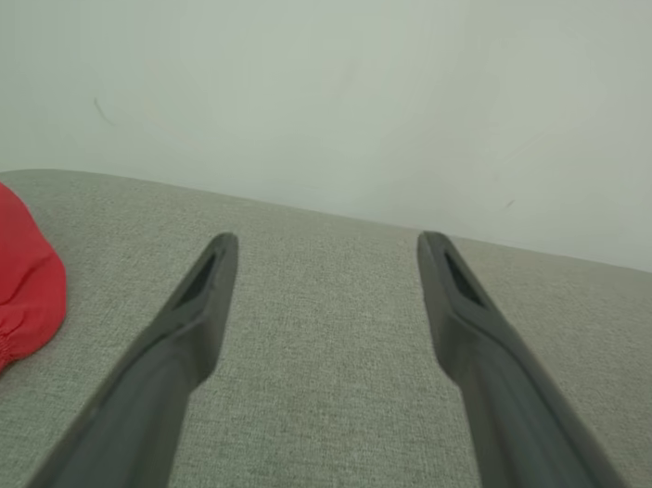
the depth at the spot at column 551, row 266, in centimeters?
Approx. 44.0 cm.
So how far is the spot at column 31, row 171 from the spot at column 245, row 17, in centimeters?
Approx. 28.2 cm.
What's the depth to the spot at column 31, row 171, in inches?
Approx. 16.7 in.
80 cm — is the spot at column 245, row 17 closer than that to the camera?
Yes.
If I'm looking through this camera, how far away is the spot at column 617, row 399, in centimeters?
Approx. 27.9 cm.
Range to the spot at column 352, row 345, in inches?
Approx. 10.7 in.
